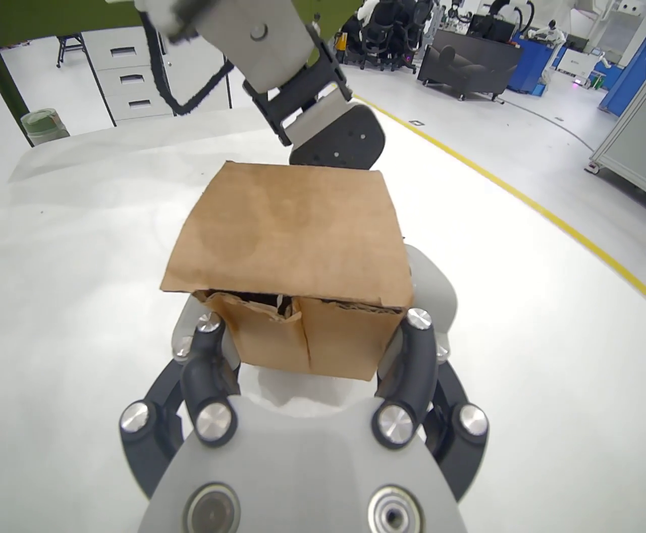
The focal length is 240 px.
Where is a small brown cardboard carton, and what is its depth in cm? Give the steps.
Pixel: (297, 256)
Edge pixels: (172, 253), (410, 280)
Span in the image = √((410 - 172)² + (280 - 253)²) = 240 px
Actual span ≈ 8.1 cm
Depth = focal length · actual span / span in the image = 240 · 8.1 / 240 = 8.1 cm
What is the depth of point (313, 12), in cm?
37.7
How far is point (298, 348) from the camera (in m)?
0.097
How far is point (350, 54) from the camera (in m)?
3.706
